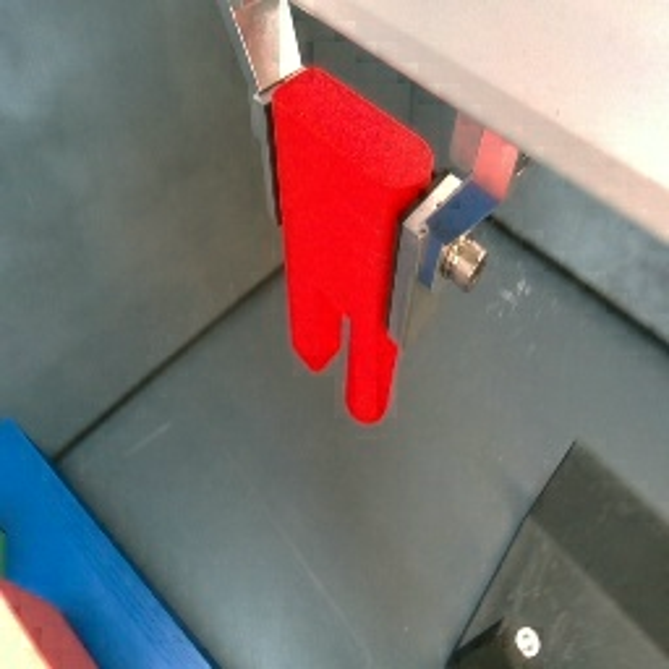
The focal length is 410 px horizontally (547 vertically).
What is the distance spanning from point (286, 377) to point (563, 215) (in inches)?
9.01

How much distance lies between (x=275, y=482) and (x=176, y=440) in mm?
66

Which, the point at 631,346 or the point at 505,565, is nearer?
the point at 505,565

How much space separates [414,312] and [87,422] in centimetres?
21.6

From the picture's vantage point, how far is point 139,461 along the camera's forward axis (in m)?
0.24

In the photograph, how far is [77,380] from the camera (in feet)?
0.80

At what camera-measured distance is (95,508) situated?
0.23 m

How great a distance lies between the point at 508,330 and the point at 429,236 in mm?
216

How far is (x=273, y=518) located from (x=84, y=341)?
0.14 m

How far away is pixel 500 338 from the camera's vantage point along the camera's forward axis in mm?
289

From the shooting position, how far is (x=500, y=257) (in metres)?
0.33

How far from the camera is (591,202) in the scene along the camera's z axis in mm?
300

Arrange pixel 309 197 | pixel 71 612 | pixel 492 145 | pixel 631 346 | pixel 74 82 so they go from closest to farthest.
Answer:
pixel 492 145, pixel 309 197, pixel 71 612, pixel 74 82, pixel 631 346

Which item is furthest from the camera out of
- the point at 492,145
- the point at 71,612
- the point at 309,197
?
the point at 71,612

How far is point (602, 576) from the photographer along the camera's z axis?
0.677 feet

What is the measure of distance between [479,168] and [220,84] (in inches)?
9.51

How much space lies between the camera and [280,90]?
125 millimetres

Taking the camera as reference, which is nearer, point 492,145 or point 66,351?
point 492,145

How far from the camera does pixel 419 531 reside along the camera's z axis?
22.7 centimetres

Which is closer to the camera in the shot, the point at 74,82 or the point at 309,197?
the point at 309,197

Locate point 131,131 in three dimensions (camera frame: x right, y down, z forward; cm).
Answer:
(-12.2, -9.5, 25.3)

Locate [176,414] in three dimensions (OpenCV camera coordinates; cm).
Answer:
(-9.6, 3.8, 26.0)

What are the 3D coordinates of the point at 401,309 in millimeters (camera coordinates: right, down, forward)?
(22, -6, 123)
